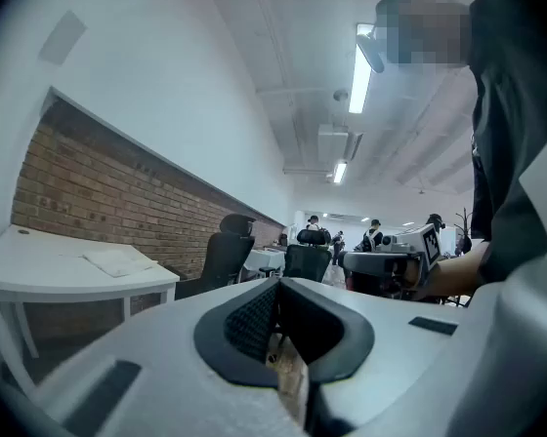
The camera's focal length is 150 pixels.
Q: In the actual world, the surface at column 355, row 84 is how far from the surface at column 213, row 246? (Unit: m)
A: 2.46
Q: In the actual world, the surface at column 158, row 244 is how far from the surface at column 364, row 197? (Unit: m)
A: 5.07
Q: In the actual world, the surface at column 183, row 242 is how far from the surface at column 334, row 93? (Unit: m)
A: 2.68
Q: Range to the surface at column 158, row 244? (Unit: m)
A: 1.09
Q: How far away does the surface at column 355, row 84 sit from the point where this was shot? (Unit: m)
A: 1.33
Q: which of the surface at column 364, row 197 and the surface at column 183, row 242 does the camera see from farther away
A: surface at column 364, row 197
